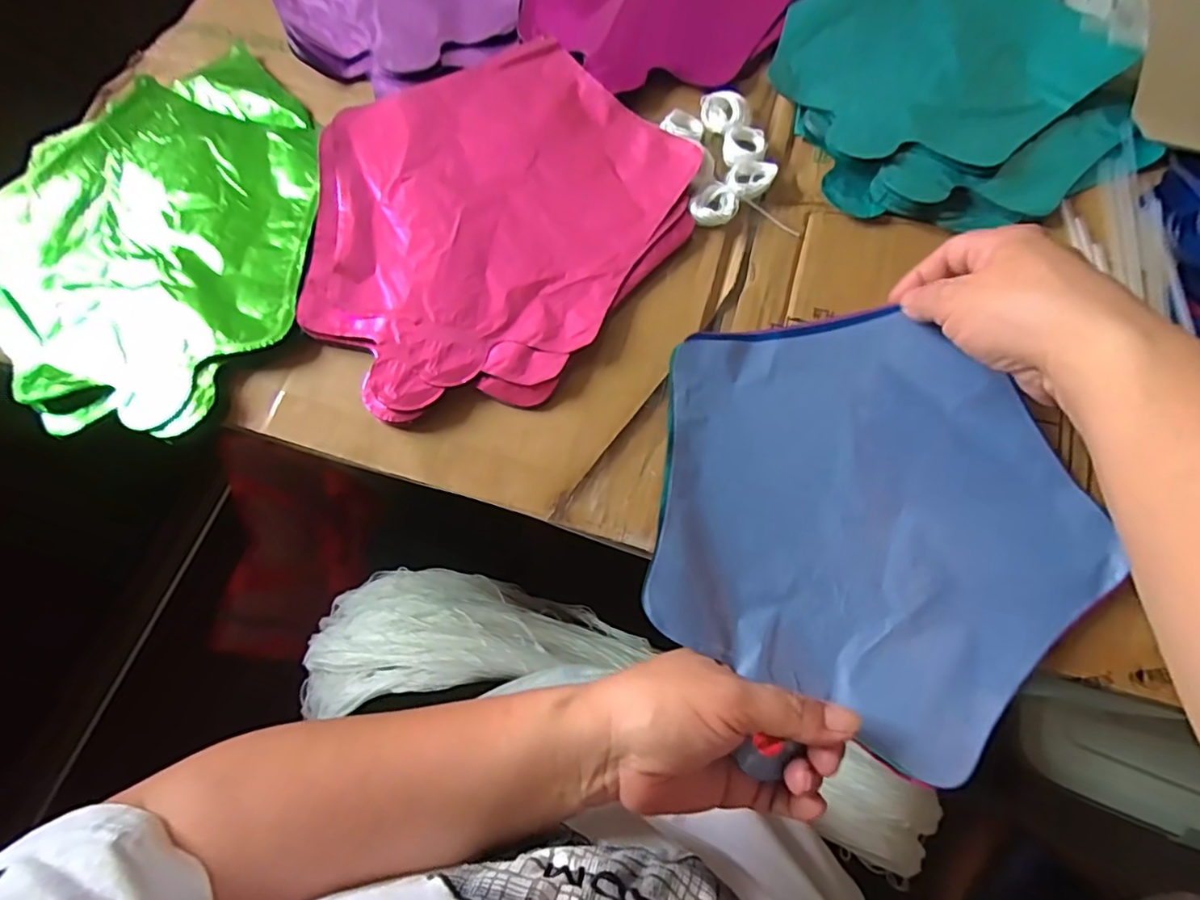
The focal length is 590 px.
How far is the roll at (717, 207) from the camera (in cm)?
37.3
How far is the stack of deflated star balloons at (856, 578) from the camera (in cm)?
30.7
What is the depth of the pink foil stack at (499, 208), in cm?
37.8
